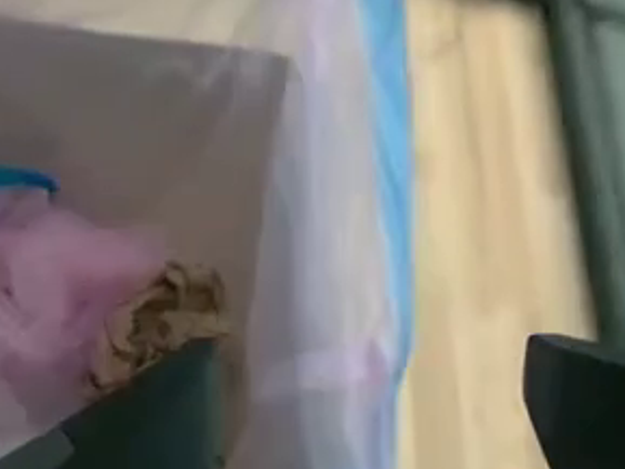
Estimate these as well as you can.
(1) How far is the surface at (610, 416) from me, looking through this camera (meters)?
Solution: 0.082 meters
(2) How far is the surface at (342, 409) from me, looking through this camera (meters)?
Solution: 0.198 meters
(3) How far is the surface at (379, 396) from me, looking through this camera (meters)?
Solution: 0.202 meters
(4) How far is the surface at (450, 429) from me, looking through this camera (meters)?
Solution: 0.507 meters
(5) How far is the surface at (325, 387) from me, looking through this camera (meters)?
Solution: 0.200 meters
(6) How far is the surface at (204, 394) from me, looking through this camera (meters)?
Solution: 0.093 meters
